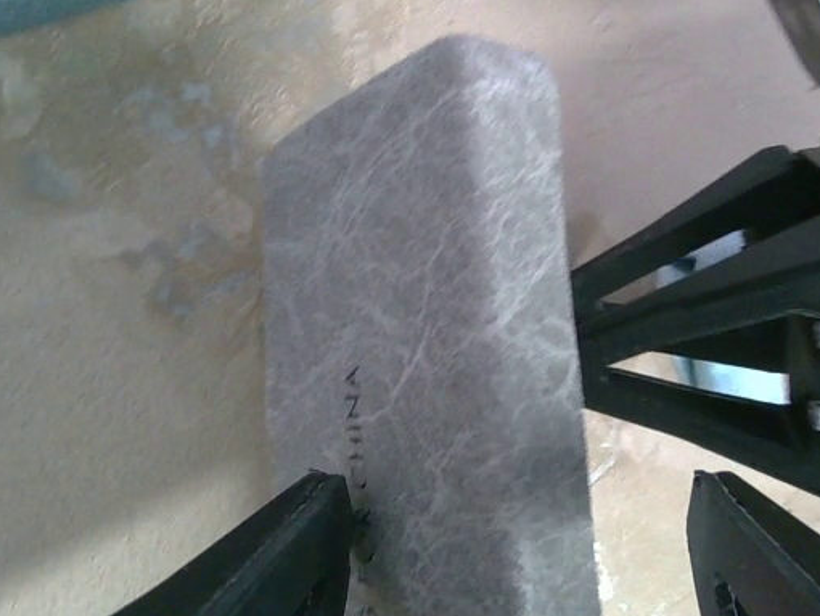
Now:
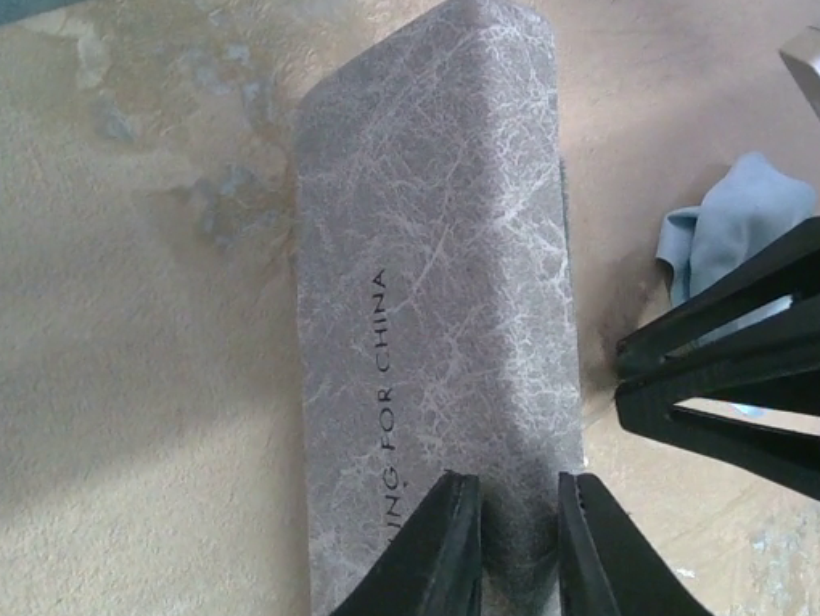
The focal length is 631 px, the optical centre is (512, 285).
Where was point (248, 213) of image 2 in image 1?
[210, 277]
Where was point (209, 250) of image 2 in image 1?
[165, 323]
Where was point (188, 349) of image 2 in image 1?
[141, 441]
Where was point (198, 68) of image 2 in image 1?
[150, 112]
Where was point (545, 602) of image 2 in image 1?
out of view
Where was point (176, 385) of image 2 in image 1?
[126, 484]
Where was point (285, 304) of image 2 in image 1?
[254, 380]
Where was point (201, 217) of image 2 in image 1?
[155, 286]
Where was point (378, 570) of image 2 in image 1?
on the gripper
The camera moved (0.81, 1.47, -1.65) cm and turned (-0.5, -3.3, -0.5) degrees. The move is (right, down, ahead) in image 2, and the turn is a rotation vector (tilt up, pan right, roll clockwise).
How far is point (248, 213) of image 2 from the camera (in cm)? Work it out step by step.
In image 1: (210, 277)
Lens distortion: small
With the camera's turn undone = (210, 277) rotated by (0.5, 3.3, 0.5) degrees = (254, 269)
Parallax in y = 269 - 213 = 56 px
Pixels from centre = 269 - 285 = -16 px
Depth = (focal length × move down - pixels from centre × move ahead) / parallax = (631 × 1.47 - (-16) × (-1.65)) / 56 = (927.57 - 26.4) / 56 = 901.17 / 56 = 16.1 cm
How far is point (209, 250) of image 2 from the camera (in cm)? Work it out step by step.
In image 1: (165, 323)
Lens distortion: small
With the camera's turn undone = (165, 323) rotated by (0.5, 3.3, 0.5) degrees = (211, 314)
Parallax in y = 314 - 250 = 64 px
Pixels from centre = 314 - 285 = 29 px
Depth = (focal length × move down - pixels from centre × move ahead) / parallax = (631 × 1.47 - 29 × (-1.65)) / 64 = (927.57 - (-47.85)) / 64 = 975.42 / 64 = 15.2 cm
